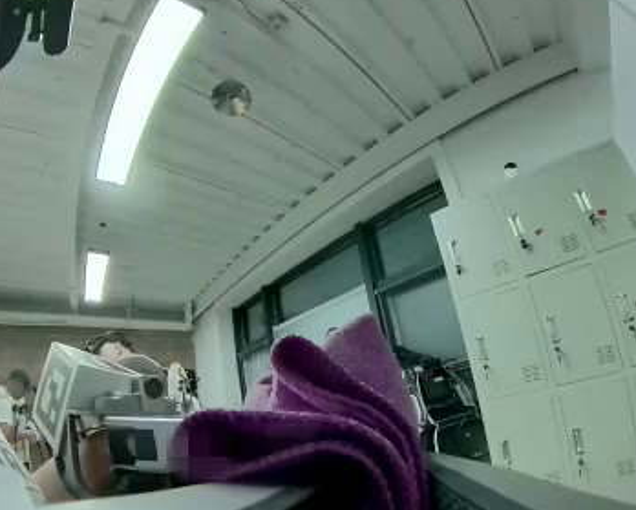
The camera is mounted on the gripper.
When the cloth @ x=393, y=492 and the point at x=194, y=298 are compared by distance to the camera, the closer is the cloth @ x=393, y=492.
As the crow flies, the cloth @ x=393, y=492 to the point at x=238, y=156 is 2.48 m.
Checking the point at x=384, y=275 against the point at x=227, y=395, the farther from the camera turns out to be the point at x=227, y=395.
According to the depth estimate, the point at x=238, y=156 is 2.30 m from the camera.
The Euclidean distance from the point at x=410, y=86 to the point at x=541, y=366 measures 1.95 m.
